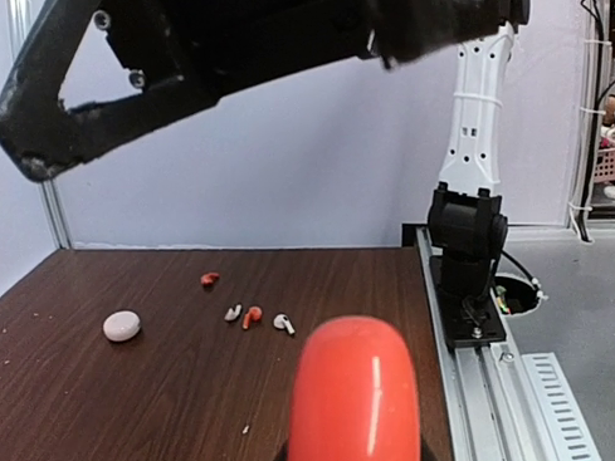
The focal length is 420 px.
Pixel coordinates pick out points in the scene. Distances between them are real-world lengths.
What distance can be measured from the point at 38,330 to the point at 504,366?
0.604 m

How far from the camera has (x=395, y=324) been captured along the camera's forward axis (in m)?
0.481

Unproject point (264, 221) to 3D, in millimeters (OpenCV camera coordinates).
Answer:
(-75, -15, 743)

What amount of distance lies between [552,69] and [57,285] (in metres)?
0.883

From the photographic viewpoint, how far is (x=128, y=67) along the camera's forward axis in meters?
0.109

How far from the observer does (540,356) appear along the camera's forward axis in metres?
0.391

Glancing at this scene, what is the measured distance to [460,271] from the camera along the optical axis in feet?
1.535

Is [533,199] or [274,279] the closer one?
[274,279]

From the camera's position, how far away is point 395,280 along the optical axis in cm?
56.8

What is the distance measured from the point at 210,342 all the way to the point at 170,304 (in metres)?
0.115

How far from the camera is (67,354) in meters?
0.468

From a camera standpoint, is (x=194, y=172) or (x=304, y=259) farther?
(x=194, y=172)

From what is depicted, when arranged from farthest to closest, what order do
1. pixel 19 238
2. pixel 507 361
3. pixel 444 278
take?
1. pixel 19 238
2. pixel 444 278
3. pixel 507 361

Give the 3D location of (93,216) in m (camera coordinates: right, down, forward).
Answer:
(-0.442, -0.028, 0.800)

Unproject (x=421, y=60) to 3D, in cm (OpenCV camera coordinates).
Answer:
(17.0, -25.9, 59.1)

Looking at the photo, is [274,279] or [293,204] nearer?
[274,279]

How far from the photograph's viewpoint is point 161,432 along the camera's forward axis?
0.356m

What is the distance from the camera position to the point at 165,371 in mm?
437

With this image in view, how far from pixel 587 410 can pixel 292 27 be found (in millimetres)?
402

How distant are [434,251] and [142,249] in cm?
50.9

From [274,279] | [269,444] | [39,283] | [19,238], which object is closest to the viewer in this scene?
[269,444]

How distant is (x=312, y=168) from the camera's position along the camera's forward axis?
0.690m

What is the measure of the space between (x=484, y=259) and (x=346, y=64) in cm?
36.1
